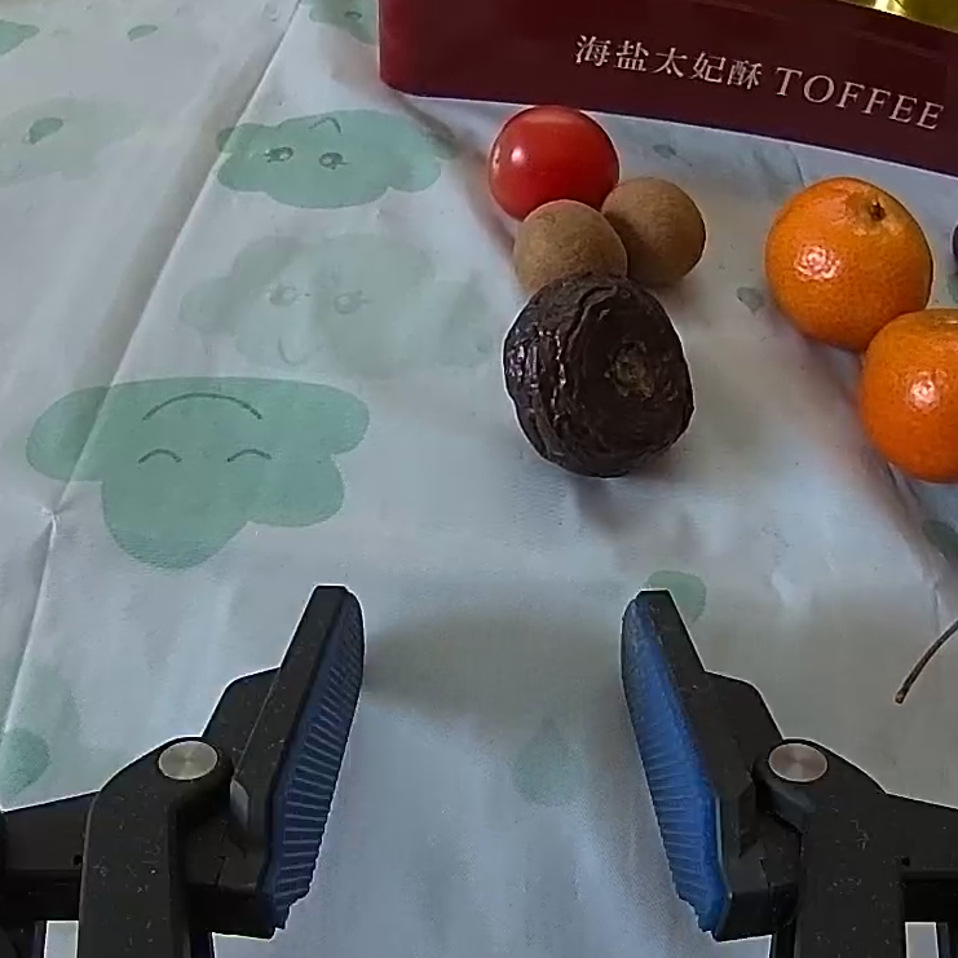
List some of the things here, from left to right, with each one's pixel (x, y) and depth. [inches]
- red cherry tomato: [541, 155], 6.9 in
- brown longan: [560, 238], 6.4 in
- dark dried fruit: [597, 380], 5.4 in
- brown longan: [661, 230], 6.7 in

